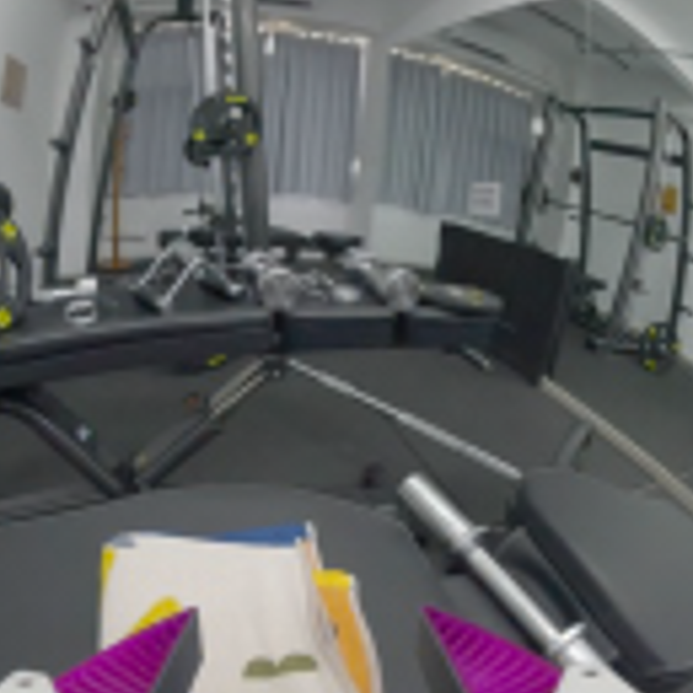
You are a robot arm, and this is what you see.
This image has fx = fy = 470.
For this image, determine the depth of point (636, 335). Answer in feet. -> 12
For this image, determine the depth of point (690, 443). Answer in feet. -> 7
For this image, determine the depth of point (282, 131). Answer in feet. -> 14
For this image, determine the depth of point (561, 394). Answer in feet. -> 7
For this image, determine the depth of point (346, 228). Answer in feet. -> 16
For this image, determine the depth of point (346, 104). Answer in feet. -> 14
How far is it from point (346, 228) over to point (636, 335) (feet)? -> 10
